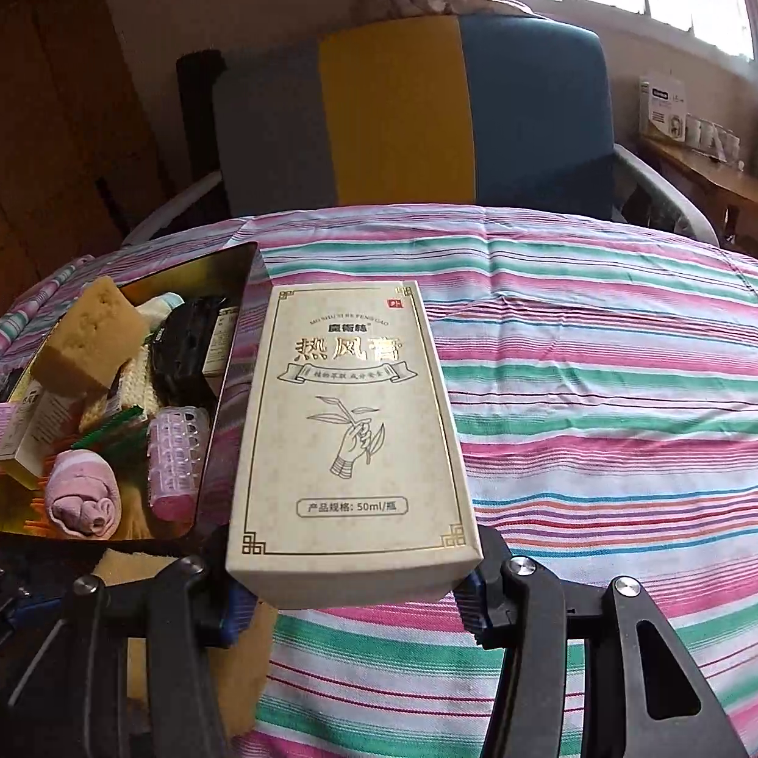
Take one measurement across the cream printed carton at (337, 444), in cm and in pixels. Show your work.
Actual span ≈ 5.0 cm
Endpoints: (239, 452), (457, 435)
Span in the image = √((457 - 239)² + (452 - 435)²) = 219 px
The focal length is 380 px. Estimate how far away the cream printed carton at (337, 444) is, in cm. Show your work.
Depth = focal length · actual span / span in the image = 380 · 5.0 / 219 = 8.7 cm
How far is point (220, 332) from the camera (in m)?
0.26
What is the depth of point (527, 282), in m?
0.29
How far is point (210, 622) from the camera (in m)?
0.06
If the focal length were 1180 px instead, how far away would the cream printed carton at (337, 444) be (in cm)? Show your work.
Depth = focal length · actual span / span in the image = 1180 · 5.0 / 219 = 26.9 cm
